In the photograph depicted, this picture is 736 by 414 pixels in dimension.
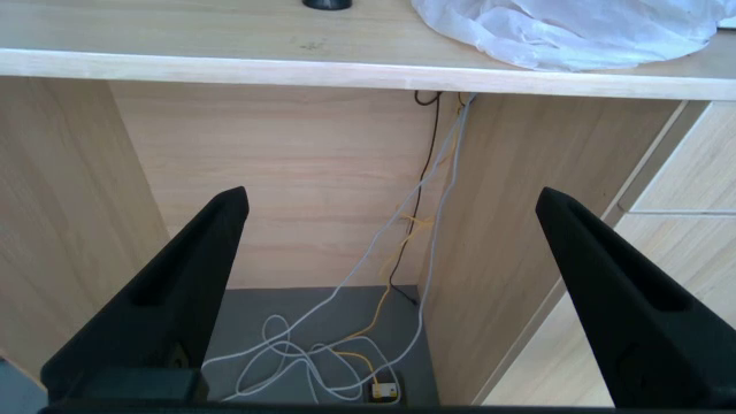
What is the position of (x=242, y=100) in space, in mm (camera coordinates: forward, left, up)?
(812, 262, 234)

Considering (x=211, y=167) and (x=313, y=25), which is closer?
(x=313, y=25)

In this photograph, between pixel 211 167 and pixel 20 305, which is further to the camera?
pixel 211 167

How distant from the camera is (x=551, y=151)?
556 millimetres

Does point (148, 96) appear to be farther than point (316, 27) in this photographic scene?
Yes

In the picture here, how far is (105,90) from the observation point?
2.472 ft

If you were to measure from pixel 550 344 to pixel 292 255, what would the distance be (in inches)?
29.53

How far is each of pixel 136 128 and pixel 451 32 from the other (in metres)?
0.752

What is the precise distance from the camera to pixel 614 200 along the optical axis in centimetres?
44.0

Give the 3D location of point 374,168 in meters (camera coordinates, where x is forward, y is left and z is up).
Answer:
(0.968, -0.019, 0.108)

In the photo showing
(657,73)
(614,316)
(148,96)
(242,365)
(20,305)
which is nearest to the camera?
(614,316)

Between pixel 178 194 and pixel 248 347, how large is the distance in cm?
48.0

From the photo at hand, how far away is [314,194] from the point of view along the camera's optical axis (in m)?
1.006

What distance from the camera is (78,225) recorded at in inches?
26.68

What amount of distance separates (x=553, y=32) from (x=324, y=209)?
0.797m

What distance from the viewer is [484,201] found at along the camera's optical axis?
771 mm

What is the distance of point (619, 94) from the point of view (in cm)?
30.5

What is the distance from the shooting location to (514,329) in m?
0.661

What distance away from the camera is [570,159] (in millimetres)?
515

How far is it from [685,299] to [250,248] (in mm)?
1121

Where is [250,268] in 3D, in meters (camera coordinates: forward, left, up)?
(1.181, 0.356, -0.173)

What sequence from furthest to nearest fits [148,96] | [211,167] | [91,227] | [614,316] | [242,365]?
1. [242,365]
2. [211,167]
3. [148,96]
4. [91,227]
5. [614,316]

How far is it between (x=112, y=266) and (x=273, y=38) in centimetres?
70.3
